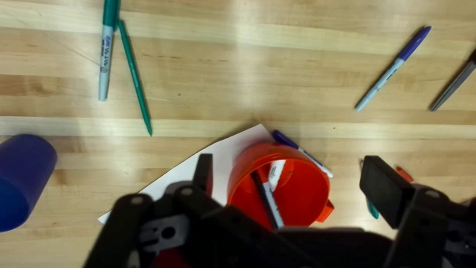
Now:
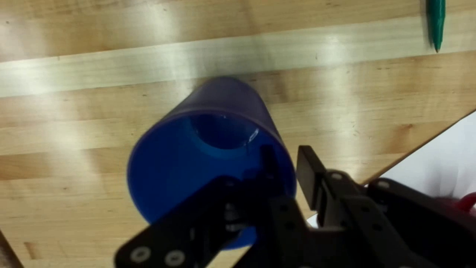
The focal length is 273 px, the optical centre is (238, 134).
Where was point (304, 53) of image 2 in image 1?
[82, 131]
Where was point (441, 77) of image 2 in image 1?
[161, 149]
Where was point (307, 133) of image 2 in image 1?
[90, 172]
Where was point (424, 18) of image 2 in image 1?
[145, 122]
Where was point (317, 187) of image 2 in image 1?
on the gripper
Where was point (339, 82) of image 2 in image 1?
[106, 147]
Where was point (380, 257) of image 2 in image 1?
on the gripper
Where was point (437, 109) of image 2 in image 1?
[163, 164]
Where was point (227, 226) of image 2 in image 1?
on the gripper
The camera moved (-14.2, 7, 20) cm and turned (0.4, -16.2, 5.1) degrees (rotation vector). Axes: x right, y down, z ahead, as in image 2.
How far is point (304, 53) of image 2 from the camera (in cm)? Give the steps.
In image 1: (82, 131)
Lens distortion: small
With the camera's turn undone = (82, 131) rotated by (-0.4, 16.2, -5.1) degrees = (173, 142)
Parallax in x = 173 - 304 = -131 px
Pixels from centre = 173 - 238 = -65 px
Depth = (focal length * move right - pixels from centre * move ahead) / parallax = (273 * (-14.2) - (-65) * 20) / (-131) = (-3876.6 - (-1300)) / (-131) = -2576.6 / (-131) = 19.7 cm
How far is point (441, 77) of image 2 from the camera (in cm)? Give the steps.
In image 1: (161, 149)
Lens distortion: small
With the camera's turn undone = (161, 149) rotated by (-0.4, 16.2, -5.1) degrees = (242, 154)
Parallax in x = 242 - 441 = -199 px
Pixels from centre = 242 - 238 = 4 px
Depth = (focal length * move right - pixels from centre * move ahead) / parallax = (273 * (-14.2) - 4 * 20) / (-199) = (-3876.6 - 80) / (-199) = -3956.6 / (-199) = 19.9 cm
